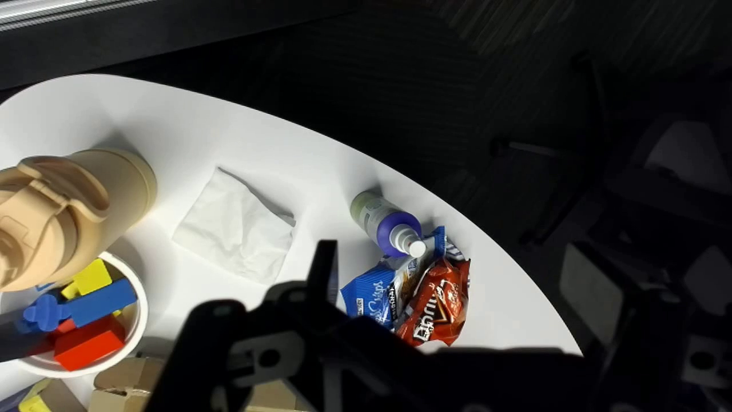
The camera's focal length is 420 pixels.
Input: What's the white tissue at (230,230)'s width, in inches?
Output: approx. 5.1 in
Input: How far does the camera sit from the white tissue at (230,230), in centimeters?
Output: approx. 52.8 cm
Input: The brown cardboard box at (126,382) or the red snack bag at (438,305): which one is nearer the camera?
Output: the brown cardboard box
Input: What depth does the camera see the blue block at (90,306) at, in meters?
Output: approx. 0.445 m
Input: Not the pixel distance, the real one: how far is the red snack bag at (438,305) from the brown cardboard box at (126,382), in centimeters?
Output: approx. 37.6 cm
